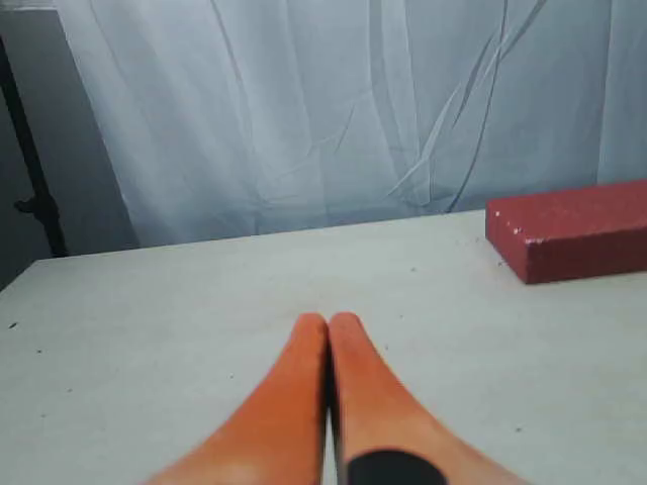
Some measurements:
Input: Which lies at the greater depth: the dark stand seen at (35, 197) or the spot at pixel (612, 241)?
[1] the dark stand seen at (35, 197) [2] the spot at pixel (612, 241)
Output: [1]
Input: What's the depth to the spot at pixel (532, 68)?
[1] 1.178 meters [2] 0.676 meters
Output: [2]
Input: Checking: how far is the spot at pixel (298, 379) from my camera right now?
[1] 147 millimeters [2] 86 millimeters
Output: [2]
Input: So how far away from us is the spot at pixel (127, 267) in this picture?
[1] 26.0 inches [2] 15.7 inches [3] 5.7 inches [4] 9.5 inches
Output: [1]
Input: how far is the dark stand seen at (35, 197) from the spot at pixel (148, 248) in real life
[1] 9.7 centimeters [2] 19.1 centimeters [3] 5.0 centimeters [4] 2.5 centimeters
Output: [2]
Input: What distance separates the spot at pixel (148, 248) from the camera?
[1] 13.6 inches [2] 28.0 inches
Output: [2]
